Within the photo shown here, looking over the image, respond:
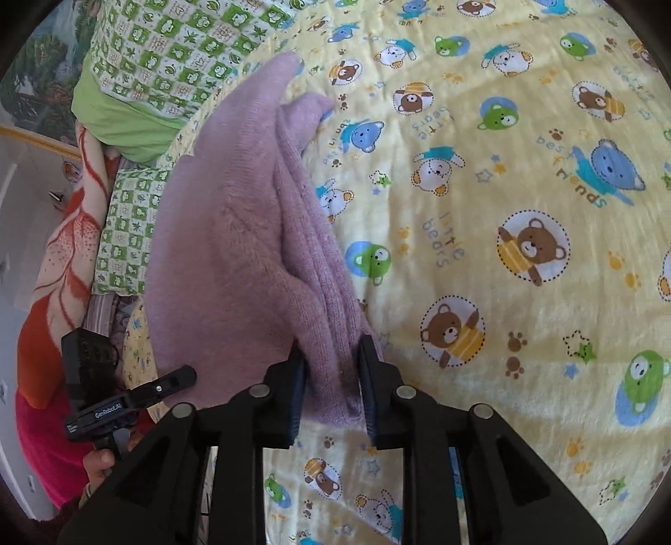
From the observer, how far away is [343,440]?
122 millimetres

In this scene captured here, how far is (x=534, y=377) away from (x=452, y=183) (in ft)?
0.316

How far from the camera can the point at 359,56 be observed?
16.1 cm

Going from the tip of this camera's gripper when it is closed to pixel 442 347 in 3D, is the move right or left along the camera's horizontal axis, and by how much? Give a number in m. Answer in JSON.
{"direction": "right", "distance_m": 0.045}

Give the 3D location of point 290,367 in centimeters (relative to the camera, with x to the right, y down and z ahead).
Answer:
(-1.7, 3.6, 9.7)

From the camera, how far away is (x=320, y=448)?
5.11 inches

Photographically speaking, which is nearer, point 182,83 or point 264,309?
point 264,309

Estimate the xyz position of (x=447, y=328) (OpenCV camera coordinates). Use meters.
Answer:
(0.049, 0.022, 0.100)

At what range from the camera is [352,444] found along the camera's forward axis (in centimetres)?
11.7

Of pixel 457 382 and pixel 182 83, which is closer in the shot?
pixel 457 382

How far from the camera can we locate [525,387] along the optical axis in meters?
0.065

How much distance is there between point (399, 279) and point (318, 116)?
0.502ft

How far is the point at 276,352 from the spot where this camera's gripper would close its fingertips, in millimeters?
32

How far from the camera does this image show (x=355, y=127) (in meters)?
0.169

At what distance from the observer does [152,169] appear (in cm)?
51.3

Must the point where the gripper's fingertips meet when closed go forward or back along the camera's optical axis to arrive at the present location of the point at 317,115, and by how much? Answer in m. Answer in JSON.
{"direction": "forward", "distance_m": 0.055}

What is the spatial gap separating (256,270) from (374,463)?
113 millimetres

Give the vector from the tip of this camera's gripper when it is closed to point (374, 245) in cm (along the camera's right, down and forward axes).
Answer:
(2.3, -5.4, 1.6)

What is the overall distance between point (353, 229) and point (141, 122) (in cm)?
63.6

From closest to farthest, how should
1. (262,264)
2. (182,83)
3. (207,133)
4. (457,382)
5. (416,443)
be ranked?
(416,443), (457,382), (262,264), (207,133), (182,83)

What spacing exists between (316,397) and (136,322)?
673 millimetres

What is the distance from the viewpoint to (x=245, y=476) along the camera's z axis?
4.5 centimetres

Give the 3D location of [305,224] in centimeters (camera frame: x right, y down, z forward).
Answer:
(-1.3, -2.5, 12.5)

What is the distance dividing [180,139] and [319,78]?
439 mm

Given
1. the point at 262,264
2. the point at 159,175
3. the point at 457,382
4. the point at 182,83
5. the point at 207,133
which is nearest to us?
the point at 457,382

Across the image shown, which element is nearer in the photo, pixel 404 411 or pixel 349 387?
pixel 404 411

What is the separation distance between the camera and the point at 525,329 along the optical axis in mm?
73
